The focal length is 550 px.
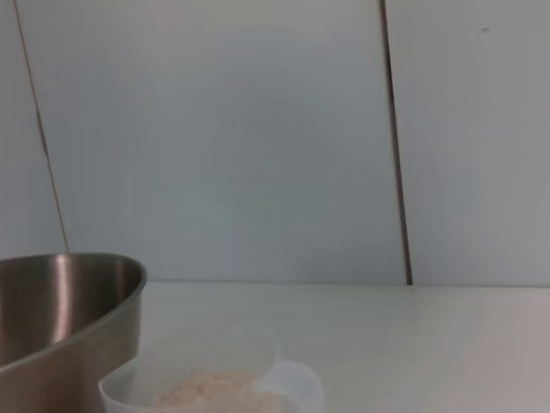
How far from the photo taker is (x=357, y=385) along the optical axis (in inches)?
13.49

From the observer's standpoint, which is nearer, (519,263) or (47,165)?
(519,263)

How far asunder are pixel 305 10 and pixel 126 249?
32.3 centimetres

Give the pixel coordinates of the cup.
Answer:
(219, 391)

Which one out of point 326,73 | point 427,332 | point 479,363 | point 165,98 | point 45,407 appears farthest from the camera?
point 165,98

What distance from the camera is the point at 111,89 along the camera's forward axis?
578 mm

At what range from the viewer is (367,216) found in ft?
1.617

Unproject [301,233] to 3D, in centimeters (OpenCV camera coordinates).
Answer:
(2.5, 2.6, 52.4)

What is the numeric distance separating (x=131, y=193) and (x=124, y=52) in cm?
14.6

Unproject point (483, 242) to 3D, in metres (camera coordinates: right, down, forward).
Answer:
(0.173, 0.030, 0.459)

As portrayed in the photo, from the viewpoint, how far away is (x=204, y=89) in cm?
53.2

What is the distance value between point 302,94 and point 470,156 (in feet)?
0.502

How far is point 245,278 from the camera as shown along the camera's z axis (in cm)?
56.3

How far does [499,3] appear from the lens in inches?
16.31

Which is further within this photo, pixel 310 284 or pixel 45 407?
pixel 310 284

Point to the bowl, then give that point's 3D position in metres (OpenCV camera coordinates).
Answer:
(55, 319), at (-0.145, 0.075, 0.368)

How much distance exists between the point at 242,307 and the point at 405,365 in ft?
0.599

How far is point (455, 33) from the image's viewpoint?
431 millimetres

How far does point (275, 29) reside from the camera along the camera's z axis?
48.9 cm
